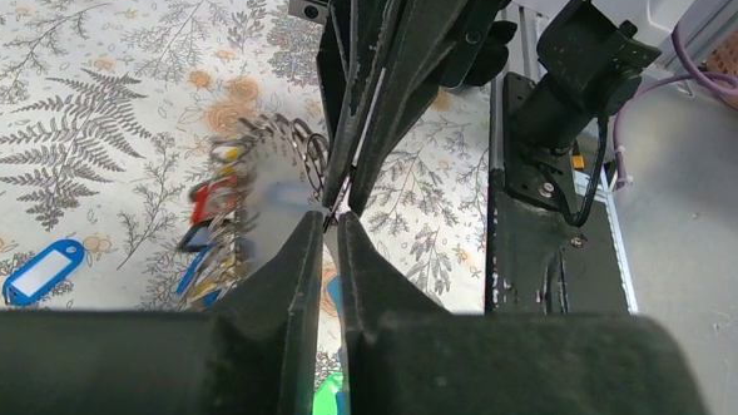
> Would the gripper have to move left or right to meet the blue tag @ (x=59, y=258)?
The lateral correction needed for the blue tag @ (x=59, y=258) is to the left.
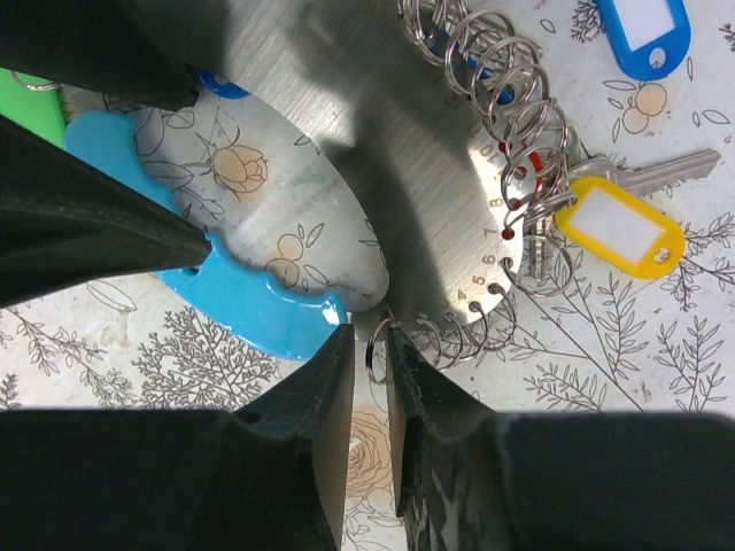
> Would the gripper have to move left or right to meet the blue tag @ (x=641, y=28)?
The lateral correction needed for the blue tag @ (x=641, y=28) is to the right.
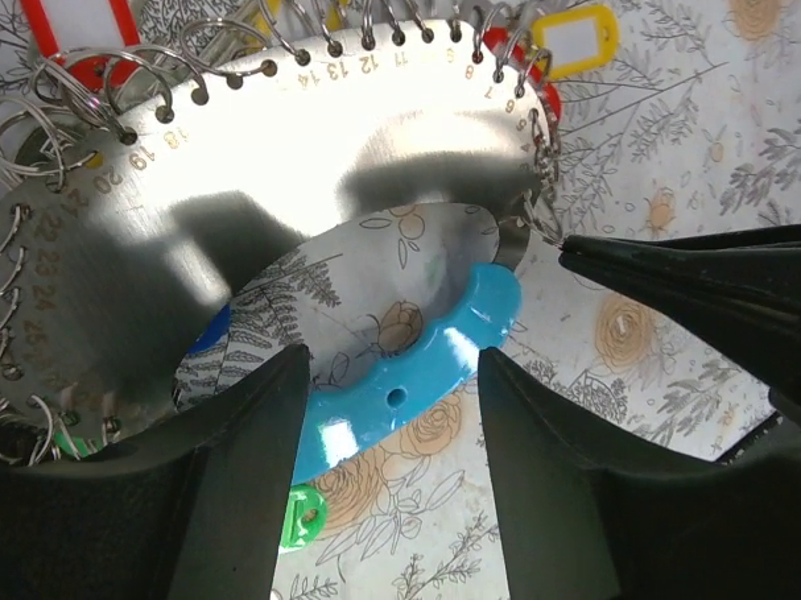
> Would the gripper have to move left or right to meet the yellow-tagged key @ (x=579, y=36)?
The lateral correction needed for the yellow-tagged key @ (x=579, y=36) is to the right.
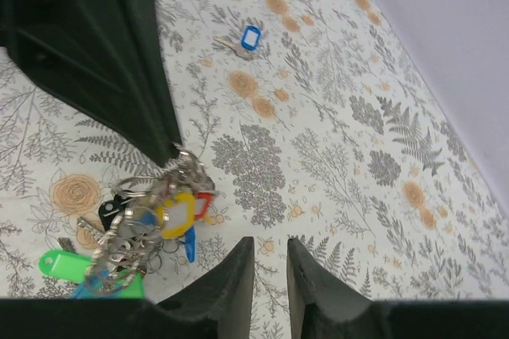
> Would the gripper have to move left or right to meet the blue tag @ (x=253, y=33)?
The lateral correction needed for the blue tag @ (x=253, y=33) is to the left.
